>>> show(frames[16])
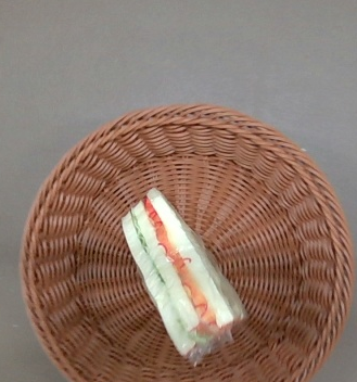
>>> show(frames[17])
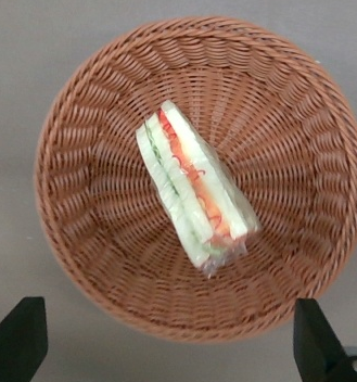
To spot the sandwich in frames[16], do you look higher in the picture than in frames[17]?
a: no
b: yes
a
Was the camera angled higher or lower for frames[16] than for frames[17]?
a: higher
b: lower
a
